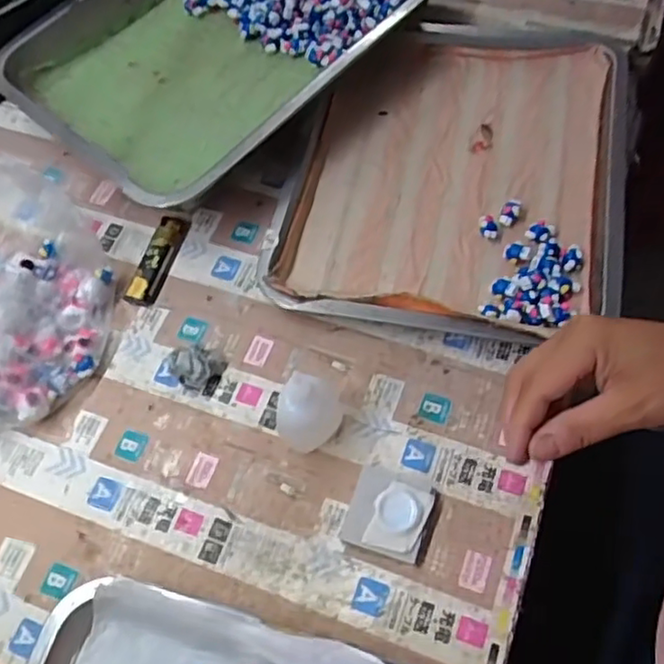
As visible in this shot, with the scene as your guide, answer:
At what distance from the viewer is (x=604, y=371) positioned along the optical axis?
354mm

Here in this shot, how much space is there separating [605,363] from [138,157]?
0.401 meters

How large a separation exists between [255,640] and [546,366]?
0.225 metres

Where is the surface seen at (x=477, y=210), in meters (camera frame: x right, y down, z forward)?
(0.115, -0.096, 0.518)

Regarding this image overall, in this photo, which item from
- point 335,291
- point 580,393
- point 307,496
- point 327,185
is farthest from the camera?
point 327,185

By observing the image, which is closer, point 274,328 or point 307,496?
point 307,496

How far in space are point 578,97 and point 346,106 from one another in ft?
0.638

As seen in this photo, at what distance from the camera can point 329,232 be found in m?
0.523

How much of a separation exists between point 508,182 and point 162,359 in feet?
1.004

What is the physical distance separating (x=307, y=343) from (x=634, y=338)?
0.745 feet

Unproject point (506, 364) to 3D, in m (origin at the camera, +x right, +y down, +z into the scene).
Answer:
(0.123, 0.023, 0.462)

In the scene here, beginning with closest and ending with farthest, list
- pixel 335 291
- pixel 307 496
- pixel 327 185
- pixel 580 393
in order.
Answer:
pixel 580 393
pixel 307 496
pixel 335 291
pixel 327 185

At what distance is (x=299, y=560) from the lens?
0.412 metres

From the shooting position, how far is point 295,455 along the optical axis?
1.459 feet

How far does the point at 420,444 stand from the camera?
0.442 metres

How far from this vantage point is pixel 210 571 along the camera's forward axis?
0.415m

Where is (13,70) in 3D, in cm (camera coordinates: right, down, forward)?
(-27.1, -22.3, 57.0)

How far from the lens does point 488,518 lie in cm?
41.6

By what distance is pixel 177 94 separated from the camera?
0.580 m

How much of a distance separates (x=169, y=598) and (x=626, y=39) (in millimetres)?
555

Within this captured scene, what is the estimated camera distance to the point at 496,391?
0.453 metres

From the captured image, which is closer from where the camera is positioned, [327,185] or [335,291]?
[335,291]

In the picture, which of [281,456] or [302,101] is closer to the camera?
[281,456]
